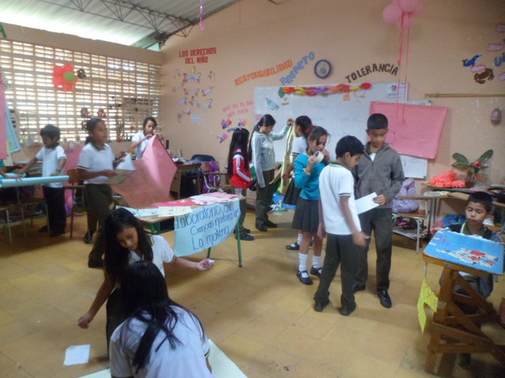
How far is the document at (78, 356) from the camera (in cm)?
232.8
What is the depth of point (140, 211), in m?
3.044
